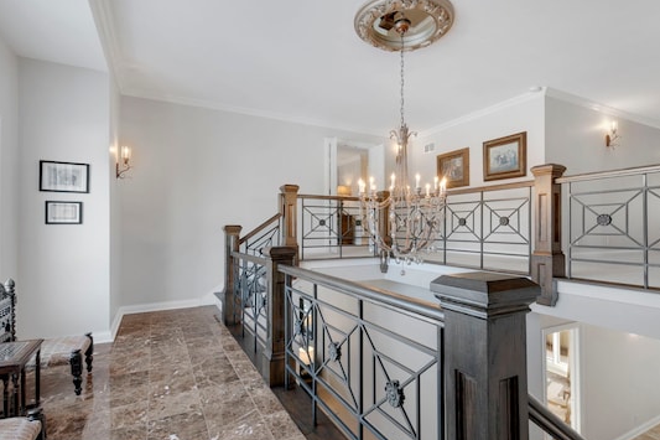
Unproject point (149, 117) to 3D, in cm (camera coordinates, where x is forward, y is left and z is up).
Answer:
(491, 246, 141)

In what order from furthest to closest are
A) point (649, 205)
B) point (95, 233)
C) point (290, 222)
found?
point (649, 205) → point (290, 222) → point (95, 233)

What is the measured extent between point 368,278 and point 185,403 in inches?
119

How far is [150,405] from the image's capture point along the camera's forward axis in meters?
2.26

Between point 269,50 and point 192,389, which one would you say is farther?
point 269,50

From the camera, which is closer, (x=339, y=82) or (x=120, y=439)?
(x=120, y=439)

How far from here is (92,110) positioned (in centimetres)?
364

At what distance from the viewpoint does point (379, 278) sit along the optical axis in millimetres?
4925

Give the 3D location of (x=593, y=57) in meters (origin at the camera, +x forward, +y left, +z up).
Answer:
(3.65, -2.94, 1.80)

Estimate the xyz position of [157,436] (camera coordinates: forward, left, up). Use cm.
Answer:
(191, 92, -117)

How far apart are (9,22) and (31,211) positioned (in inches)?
62.6

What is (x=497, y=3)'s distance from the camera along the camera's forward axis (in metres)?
2.84

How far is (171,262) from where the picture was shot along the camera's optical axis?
4.94 m

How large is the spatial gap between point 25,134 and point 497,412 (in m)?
4.36

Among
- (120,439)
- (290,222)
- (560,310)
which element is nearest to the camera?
(120,439)

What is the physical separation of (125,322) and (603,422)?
261 inches

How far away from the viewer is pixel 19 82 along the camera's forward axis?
343 centimetres

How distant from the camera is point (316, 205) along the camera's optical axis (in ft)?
19.6

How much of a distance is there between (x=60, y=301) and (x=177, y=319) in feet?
3.86

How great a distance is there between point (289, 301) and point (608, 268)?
3.72 metres

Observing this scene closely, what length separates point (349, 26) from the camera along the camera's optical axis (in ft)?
10.7

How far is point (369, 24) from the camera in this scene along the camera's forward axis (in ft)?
10.2

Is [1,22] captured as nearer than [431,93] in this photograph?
Yes
